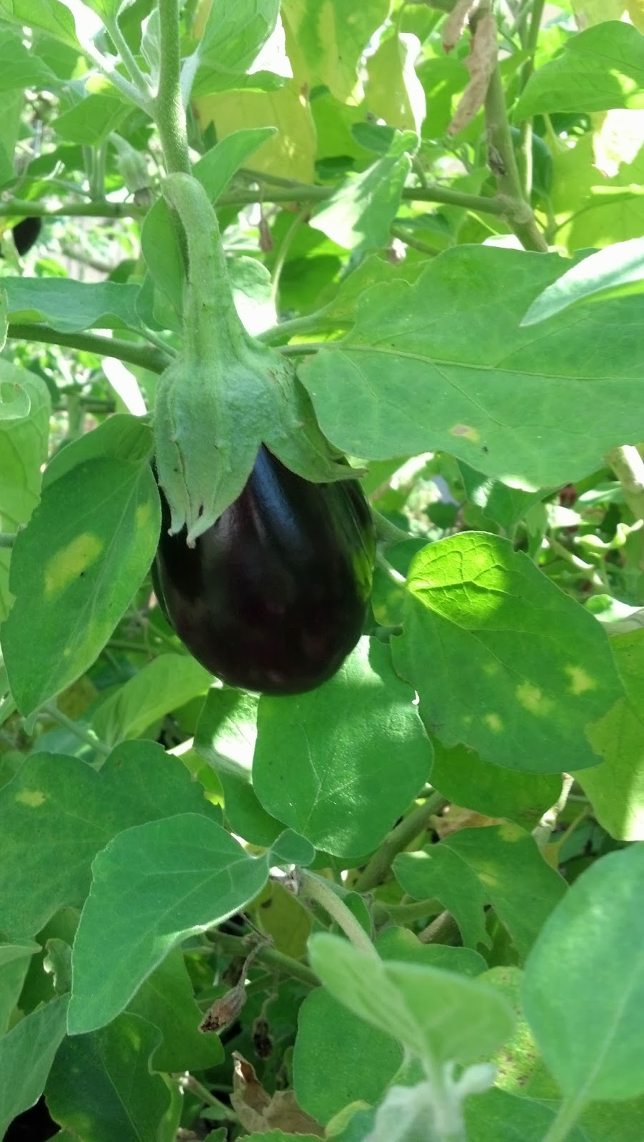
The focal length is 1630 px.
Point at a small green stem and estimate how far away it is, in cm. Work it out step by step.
Location: (407, 197)
Edges: (224, 194), (510, 203)
Size in the image = √((510 - 224)² + (203 - 194)²) = 286 px
Actual size ≈ 14.6 cm
Distance from the camera = focal length · actual size / size in the image = 1630 · 14.6 / 286 = 83.2 cm
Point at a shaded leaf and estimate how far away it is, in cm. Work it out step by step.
Location: (504, 656)
Edges: (421, 551), (586, 765)
Size in the image = √((586 - 421)² + (765 - 551)²) = 270 px
Actual size ≈ 10.6 cm
Distance from the camera = focal length · actual size / size in the image = 1630 · 10.6 / 270 = 64.0 cm
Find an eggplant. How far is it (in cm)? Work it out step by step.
Location: (273, 580)
Edges: (207, 667), (348, 479)
Size in the image = √((348 - 207)² + (667 - 479)²) = 235 px
Actual size ≈ 9.0 cm
Distance from the camera = focal length · actual size / size in the image = 1630 · 9.0 / 235 = 62.4 cm
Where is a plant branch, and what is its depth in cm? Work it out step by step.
Location: (508, 165)
Edges: (497, 63), (529, 248)
Size in the image = √((529 - 497)² + (248 - 63)²) = 188 px
Actual size ≈ 9.0 cm
Distance from the camera = focal length · actual size / size in the image = 1630 · 9.0 / 188 = 78.0 cm
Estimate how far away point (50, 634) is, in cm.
63.0
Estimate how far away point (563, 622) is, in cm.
63.0
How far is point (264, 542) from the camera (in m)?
0.611
